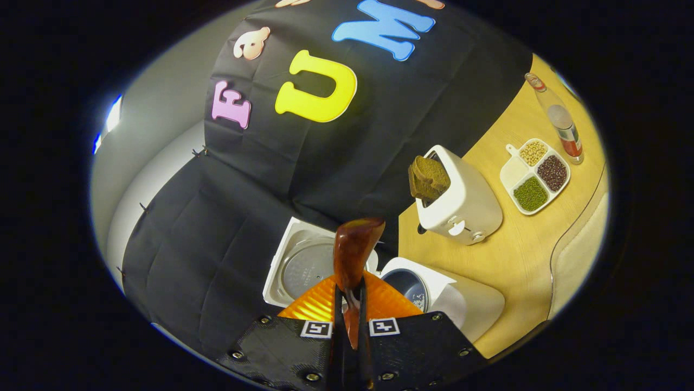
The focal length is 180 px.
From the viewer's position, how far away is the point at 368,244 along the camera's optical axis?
9.3 cm

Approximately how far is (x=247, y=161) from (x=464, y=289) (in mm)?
1123

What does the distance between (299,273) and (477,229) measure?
1.290ft

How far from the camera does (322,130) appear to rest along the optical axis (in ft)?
2.231

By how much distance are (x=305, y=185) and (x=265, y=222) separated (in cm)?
36.4

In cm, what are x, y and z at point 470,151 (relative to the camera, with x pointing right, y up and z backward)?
(42.2, 18.4, -47.6)

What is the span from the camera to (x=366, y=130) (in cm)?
63.9

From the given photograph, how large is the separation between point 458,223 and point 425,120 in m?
0.467

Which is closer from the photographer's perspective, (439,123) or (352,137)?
(439,123)

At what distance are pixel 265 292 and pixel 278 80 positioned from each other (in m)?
0.846

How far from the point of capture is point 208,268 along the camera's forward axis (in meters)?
0.700

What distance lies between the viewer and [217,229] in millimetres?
825

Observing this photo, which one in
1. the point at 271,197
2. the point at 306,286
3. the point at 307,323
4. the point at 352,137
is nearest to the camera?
the point at 307,323

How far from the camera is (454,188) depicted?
0.282 m

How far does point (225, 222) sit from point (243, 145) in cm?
53.2

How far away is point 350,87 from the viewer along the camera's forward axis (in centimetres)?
52.2

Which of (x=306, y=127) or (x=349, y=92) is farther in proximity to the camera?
(x=306, y=127)

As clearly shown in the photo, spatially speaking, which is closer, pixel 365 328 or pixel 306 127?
pixel 365 328

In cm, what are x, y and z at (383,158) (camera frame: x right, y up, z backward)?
(14.8, 18.9, -70.5)

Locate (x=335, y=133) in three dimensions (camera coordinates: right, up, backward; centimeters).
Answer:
(-5.0, 30.0, -67.9)

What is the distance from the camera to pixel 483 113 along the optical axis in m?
0.420

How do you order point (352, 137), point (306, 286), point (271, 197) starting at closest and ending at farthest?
point (306, 286) → point (352, 137) → point (271, 197)

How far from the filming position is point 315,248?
1.163 ft
